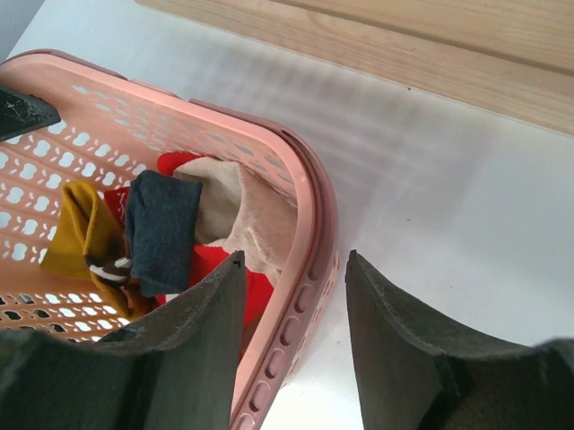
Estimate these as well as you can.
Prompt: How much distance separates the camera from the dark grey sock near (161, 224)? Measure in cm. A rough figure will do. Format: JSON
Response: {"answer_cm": 28}

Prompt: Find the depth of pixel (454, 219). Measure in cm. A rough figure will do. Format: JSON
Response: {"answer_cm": 31}

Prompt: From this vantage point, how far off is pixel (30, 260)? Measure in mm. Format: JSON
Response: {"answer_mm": 351}

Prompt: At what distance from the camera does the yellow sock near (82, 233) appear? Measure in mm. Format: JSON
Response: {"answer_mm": 325}

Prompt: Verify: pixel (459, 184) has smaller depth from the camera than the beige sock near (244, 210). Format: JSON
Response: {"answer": false}

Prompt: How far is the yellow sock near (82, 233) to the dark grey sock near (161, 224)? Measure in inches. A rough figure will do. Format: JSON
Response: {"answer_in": 4}

